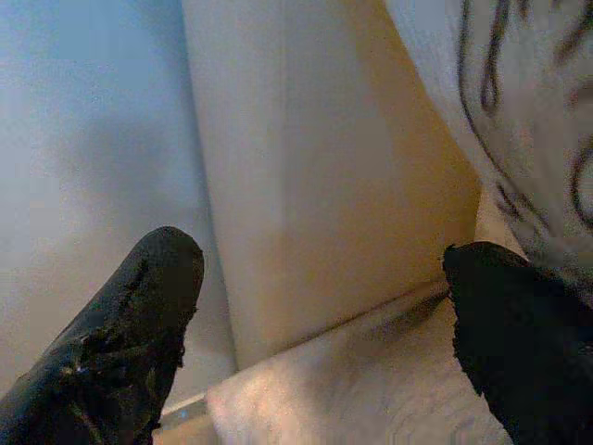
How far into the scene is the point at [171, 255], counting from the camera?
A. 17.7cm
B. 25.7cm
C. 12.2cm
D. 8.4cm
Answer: D.
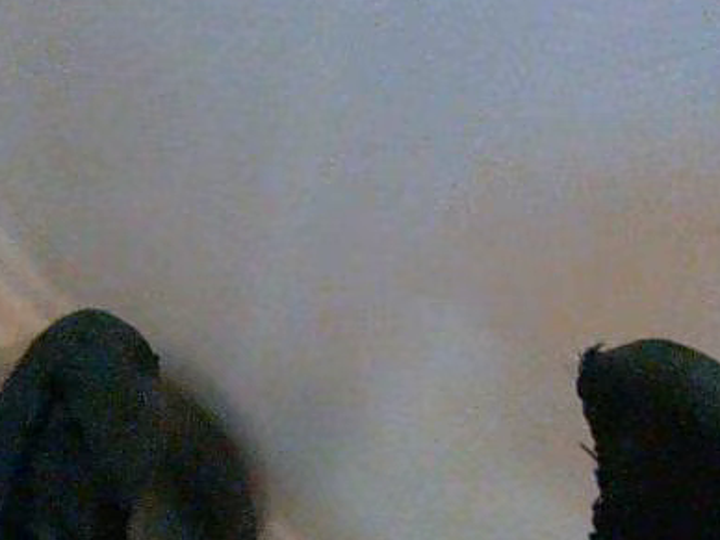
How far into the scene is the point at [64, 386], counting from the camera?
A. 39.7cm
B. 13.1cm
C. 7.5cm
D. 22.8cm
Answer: C.
